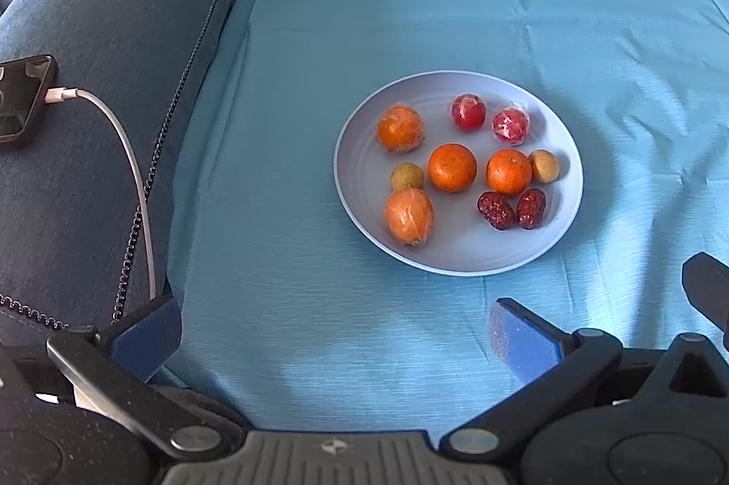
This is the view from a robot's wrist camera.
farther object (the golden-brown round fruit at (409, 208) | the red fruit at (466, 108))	red fruit
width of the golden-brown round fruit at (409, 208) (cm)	3.5
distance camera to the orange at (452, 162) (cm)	34.6
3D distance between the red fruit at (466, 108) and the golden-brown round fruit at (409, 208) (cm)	11.4
